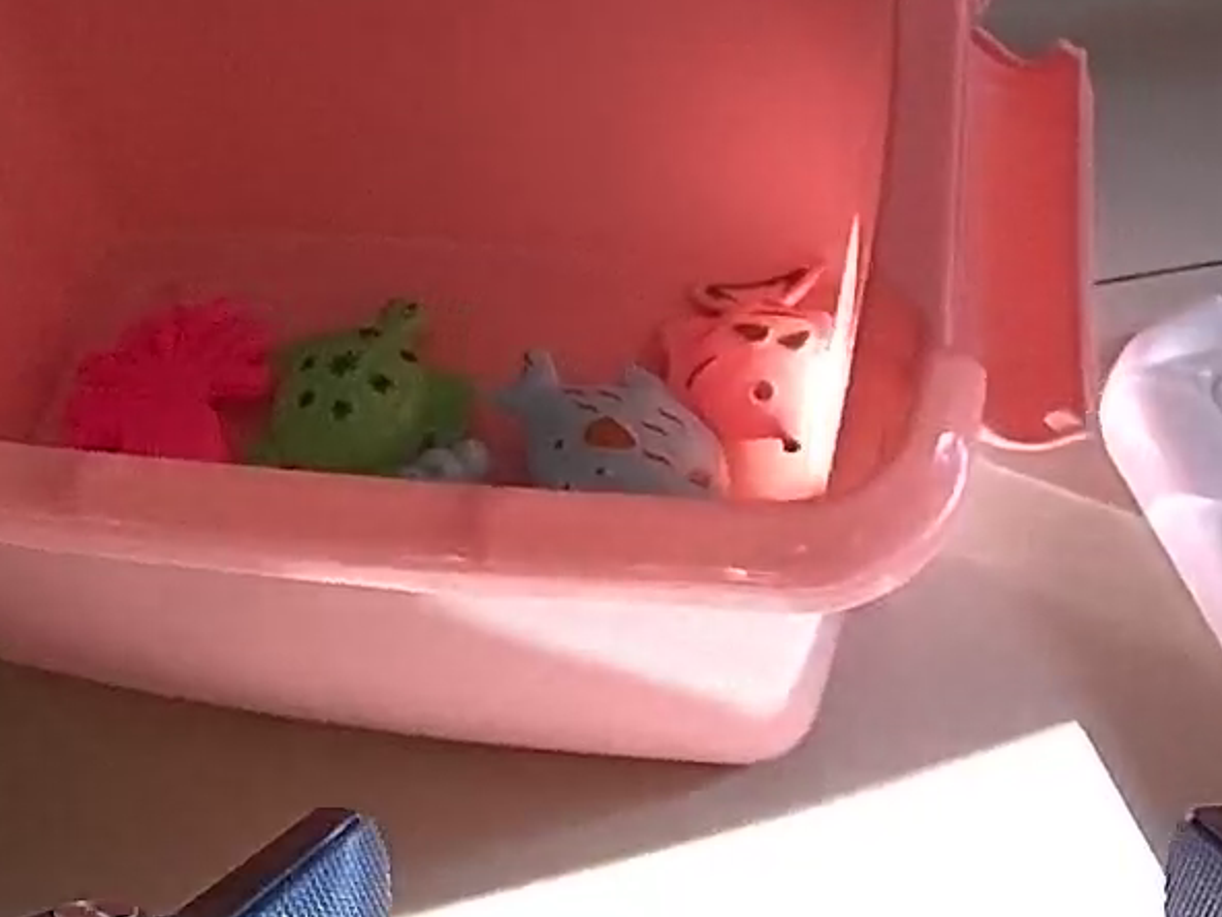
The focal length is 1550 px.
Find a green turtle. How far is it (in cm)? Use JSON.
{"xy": [356, 407], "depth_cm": 38.6}
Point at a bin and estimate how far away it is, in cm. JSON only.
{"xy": [527, 62], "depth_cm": 37.5}
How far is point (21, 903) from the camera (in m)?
0.348
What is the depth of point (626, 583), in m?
0.223
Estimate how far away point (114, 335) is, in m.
0.422
